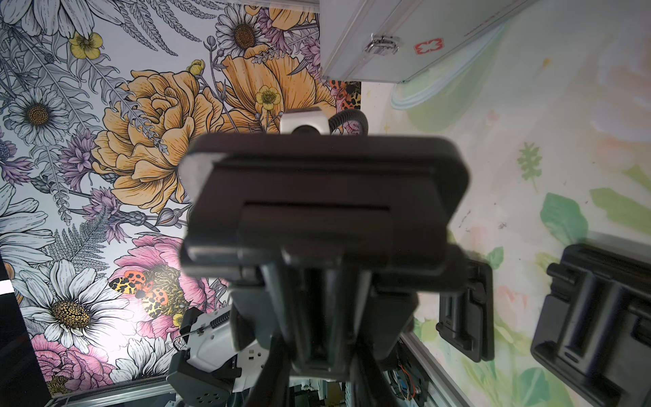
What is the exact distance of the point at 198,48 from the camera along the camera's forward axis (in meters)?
0.570

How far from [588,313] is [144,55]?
2.798 feet

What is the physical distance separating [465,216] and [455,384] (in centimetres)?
23.8

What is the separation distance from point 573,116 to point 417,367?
0.404m

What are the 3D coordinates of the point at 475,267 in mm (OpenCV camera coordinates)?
(193, 63, 282)

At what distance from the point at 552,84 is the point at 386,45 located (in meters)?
0.166

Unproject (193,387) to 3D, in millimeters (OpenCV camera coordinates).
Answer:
(-188, 243, 339)

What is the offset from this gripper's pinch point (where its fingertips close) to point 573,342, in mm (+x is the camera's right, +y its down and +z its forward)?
(205, 47, 89)

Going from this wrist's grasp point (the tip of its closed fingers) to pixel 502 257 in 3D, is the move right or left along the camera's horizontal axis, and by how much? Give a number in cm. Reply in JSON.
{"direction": "right", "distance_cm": 20.9}

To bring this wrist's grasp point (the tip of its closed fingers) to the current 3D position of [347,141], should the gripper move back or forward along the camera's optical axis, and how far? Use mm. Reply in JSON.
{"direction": "back", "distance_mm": 45}

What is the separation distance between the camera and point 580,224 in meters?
0.194

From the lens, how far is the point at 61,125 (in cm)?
55.8

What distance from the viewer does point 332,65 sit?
333 millimetres

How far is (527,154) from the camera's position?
0.755 ft

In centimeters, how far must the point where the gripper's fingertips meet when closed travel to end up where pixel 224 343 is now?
29.8

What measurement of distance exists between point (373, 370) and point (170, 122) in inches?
28.25

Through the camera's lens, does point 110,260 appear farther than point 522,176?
Yes

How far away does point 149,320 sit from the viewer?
2.361ft

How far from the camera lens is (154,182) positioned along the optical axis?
2.049ft

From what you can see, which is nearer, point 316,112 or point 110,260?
point 316,112

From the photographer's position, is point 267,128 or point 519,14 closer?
point 519,14

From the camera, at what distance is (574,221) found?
198mm

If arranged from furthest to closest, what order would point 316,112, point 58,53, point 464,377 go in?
1. point 58,53
2. point 464,377
3. point 316,112

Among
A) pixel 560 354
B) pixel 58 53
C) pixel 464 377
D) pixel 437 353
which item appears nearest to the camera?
pixel 560 354

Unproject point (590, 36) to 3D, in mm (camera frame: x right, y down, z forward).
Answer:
(216, -131, 182)

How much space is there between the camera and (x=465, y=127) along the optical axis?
0.298m

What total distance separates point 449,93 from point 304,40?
0.454m
